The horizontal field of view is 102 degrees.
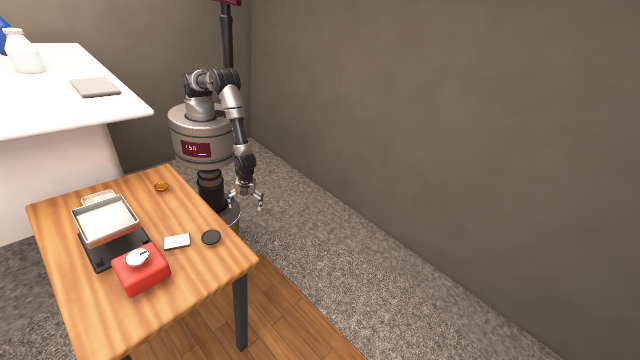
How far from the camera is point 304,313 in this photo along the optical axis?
1.69 m

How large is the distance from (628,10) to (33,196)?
8.626 feet

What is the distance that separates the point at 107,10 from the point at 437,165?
102.08 inches

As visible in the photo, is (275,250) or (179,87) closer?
(275,250)

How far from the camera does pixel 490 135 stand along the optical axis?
5.196 feet

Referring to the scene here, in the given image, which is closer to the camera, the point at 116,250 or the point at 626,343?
the point at 116,250

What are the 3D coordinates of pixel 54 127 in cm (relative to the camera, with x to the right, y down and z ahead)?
(-96.7, -19.1, 94.7)

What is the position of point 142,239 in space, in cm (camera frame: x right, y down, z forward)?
(-64.4, 21.6, 94.3)

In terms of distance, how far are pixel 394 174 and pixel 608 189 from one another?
1186 mm

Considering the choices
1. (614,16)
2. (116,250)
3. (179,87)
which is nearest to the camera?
(116,250)

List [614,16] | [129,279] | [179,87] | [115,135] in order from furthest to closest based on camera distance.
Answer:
[179,87]
[115,135]
[614,16]
[129,279]

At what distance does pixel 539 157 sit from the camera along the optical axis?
57.55 inches

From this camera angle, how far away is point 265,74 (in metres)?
2.78

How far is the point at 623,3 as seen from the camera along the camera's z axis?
1.09 meters

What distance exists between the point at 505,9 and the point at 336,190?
6.029 feet

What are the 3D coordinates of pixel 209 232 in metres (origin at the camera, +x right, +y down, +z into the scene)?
(-0.446, 0.212, 1.049)

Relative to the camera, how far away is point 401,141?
6.541 feet

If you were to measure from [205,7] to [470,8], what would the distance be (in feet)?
6.88

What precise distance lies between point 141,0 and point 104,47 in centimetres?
44.6

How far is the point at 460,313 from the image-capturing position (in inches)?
74.80

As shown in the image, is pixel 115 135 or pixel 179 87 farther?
pixel 179 87

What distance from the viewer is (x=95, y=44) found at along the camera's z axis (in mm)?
1884

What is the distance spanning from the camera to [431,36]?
5.278 feet
